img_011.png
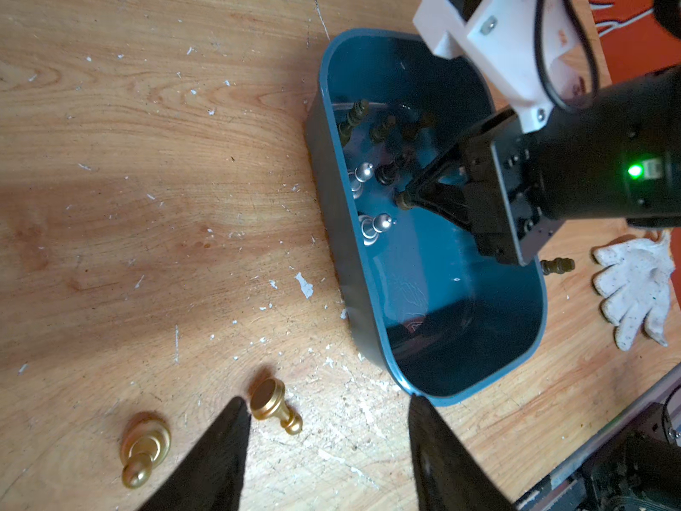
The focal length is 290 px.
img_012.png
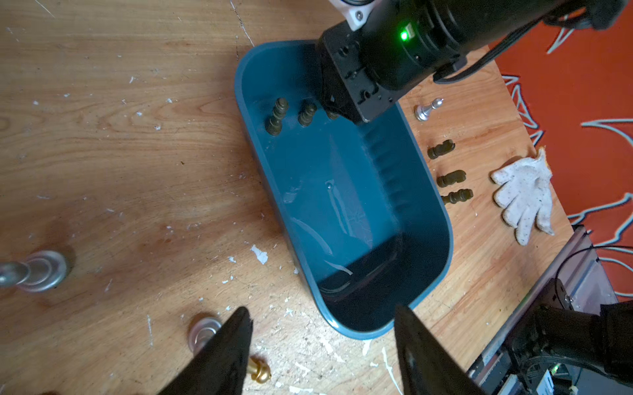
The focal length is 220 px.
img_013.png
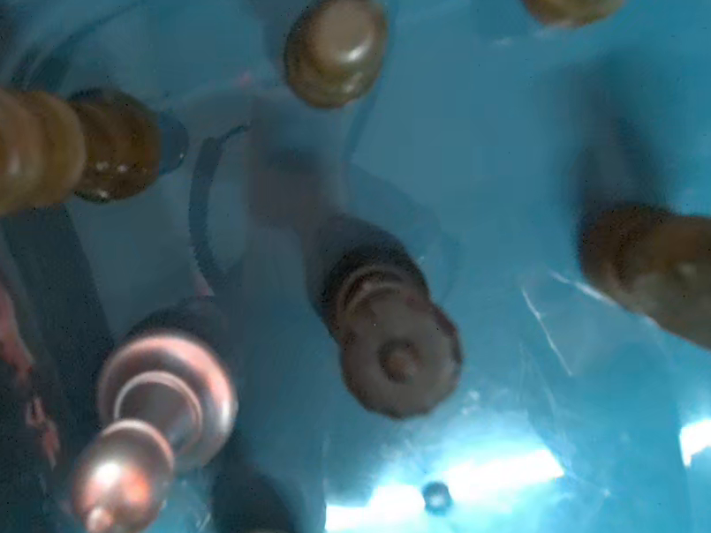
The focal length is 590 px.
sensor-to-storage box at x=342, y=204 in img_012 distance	0.257 metres
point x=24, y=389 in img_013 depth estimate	0.101 metres
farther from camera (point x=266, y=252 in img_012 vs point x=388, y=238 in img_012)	point x=388, y=238 in img_012
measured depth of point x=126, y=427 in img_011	0.164 metres
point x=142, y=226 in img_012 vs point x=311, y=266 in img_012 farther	point x=311, y=266 in img_012
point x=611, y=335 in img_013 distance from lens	0.114 metres
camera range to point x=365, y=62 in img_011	0.223 metres
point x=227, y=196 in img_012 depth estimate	0.211 metres
